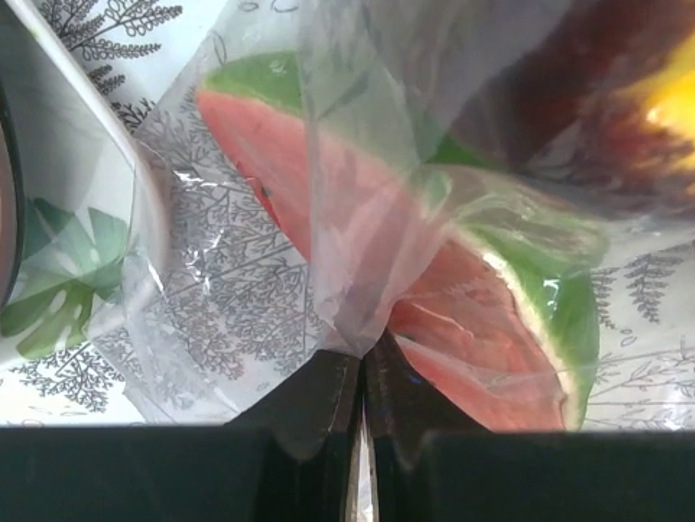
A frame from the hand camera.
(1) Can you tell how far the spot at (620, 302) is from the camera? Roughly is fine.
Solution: 16 cm
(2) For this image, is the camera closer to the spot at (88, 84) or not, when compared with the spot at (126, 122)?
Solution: yes
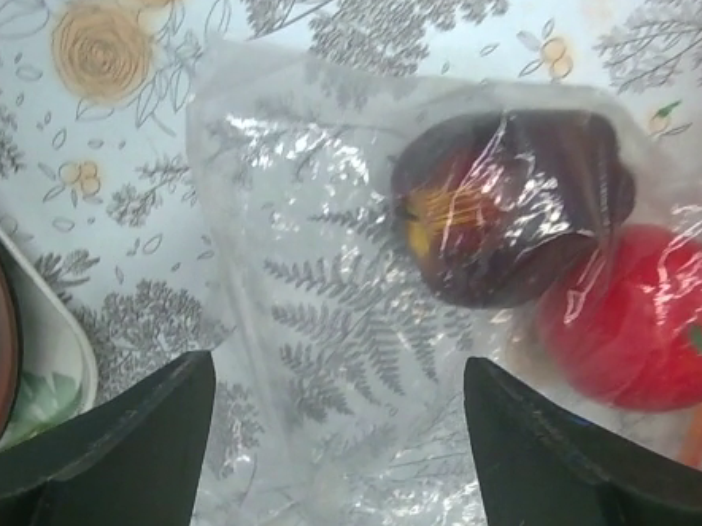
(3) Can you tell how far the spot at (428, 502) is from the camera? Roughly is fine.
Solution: 32 cm
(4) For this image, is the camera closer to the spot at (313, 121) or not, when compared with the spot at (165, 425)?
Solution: no
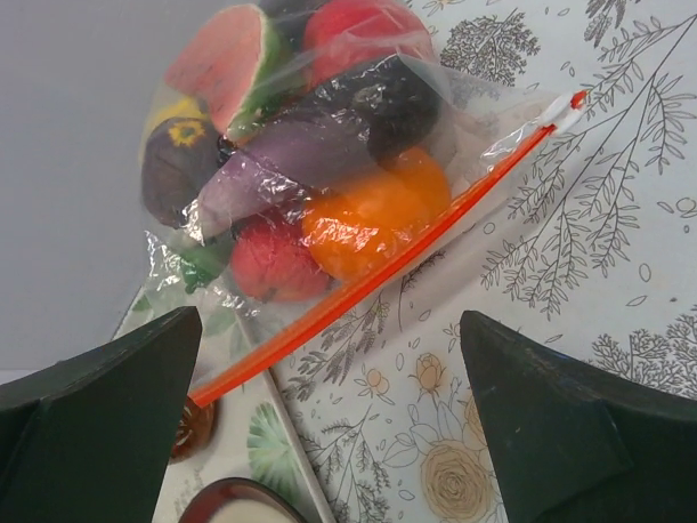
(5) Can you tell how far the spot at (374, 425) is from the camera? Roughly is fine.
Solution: 26 cm
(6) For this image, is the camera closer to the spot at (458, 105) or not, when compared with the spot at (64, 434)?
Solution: no
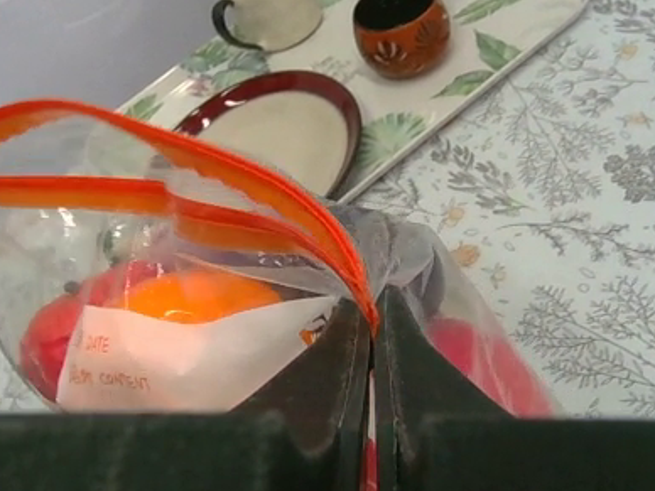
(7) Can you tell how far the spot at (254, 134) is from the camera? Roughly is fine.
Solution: 59 cm
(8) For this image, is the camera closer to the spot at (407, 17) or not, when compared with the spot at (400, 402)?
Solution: no
